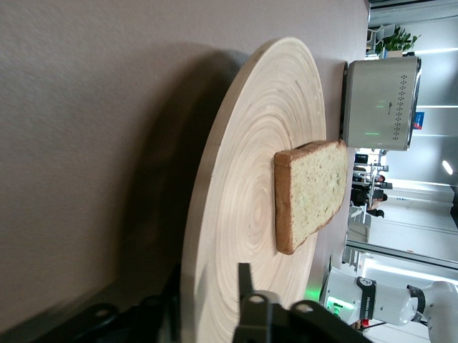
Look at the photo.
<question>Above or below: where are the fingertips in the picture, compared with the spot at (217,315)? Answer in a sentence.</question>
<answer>The fingertips appear above the spot at (217,315) in the picture.</answer>
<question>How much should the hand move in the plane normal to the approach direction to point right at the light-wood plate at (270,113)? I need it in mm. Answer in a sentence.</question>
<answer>The sideways and vertical offset from the gripper's axis to the light-wood plate at (270,113) is 44 mm right and 107 mm up.</answer>
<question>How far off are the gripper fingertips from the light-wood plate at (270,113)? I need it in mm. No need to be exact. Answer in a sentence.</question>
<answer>The distance separating the light-wood plate from the fingertips is 143 mm.</answer>
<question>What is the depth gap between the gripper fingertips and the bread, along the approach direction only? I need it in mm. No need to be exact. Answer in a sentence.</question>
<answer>Along the tool axis, the bread sits beyond the tool tip by 148 mm.</answer>
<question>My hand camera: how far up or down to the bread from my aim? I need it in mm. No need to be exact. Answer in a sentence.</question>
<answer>In the eye-in-hand camera, the up/down gap between the gripper's aim and the bread is 53 mm up.</answer>
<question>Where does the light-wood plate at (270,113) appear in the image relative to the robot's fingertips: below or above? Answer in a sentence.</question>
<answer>The light-wood plate at (270,113) appears above the robot's fingertips in the image.</answer>
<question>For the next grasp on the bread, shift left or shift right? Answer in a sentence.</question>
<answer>From the hand's current position, the bread is to the right.</answer>
